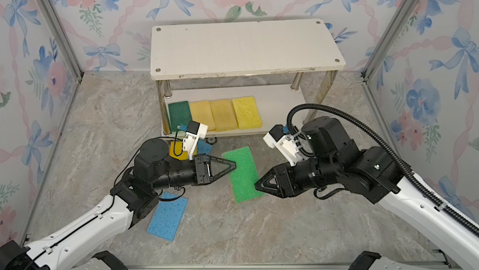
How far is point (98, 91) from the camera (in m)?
1.178
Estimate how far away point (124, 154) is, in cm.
99.8
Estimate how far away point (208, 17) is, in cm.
107.3
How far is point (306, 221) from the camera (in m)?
0.865
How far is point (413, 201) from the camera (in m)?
0.453
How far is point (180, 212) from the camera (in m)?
0.865
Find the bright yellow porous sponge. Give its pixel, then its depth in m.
(247, 115), 1.003 m
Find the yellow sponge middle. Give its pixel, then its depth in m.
(224, 119), 0.990 m
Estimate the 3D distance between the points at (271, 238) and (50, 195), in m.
0.661
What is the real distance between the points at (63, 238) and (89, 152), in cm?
55.4
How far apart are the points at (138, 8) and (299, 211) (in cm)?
83.7
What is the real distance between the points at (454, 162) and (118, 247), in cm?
94.9
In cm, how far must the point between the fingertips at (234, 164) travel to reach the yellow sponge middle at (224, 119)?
29.7
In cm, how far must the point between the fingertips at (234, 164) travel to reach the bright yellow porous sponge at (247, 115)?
32.2
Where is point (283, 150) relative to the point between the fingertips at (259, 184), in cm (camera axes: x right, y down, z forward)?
4.1, -8.4, -5.2
